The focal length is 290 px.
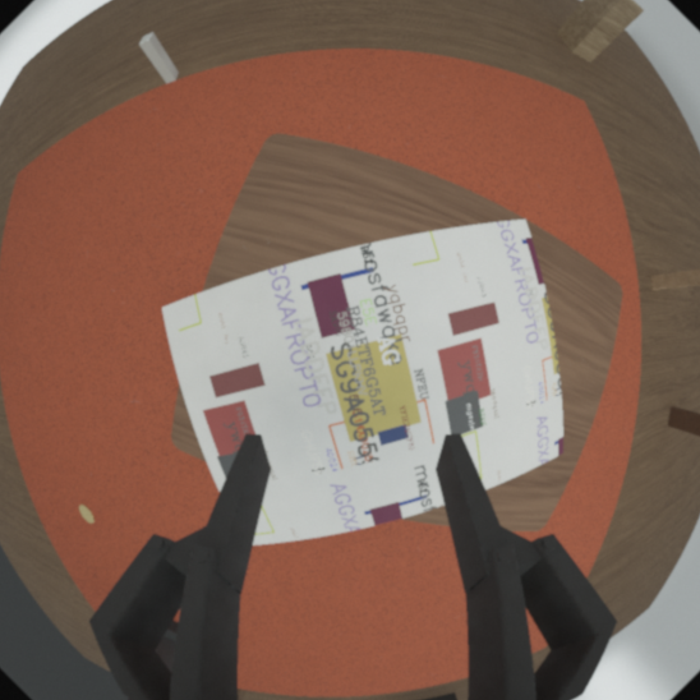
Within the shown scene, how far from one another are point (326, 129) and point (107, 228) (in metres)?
0.21

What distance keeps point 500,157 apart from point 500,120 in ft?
0.16

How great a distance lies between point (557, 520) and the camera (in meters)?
0.22

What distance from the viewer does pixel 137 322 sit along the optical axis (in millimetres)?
193

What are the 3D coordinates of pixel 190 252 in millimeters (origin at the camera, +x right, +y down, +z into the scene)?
(-120, -74, 191)

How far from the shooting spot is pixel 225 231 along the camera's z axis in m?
0.19

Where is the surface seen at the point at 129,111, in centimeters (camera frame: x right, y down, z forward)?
(-23.6, -25.6, 17.6)

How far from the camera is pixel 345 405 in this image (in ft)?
0.66

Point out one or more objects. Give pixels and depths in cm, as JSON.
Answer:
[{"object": "coin", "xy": [87, 514], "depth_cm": 20.0}]

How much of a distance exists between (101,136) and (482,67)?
1.368 feet

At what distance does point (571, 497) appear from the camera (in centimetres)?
21.7

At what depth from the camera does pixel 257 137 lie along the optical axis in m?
0.19

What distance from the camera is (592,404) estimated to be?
0.21 m

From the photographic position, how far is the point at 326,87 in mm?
184

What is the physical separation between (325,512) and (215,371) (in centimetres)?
13.6
